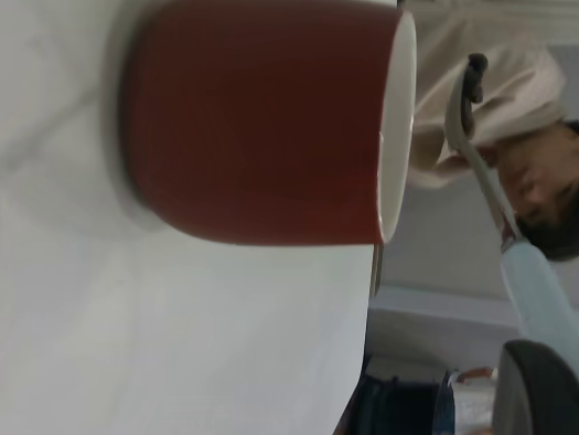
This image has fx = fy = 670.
For point (409,234) and point (233,246), whose distance to the camera is larger? Tell me briefly.
Point (409,234) is deeper.

What distance is point (18,434) from the camera at? Tell me briefly.
I'd say 19.5 cm.

For point (293,84) and point (390,195), which is farther from the camera? Tell me briefly.
Point (390,195), by depth.

Distance of point (43,378) from the lens? Tell me briefly.
Around 20.3 cm.

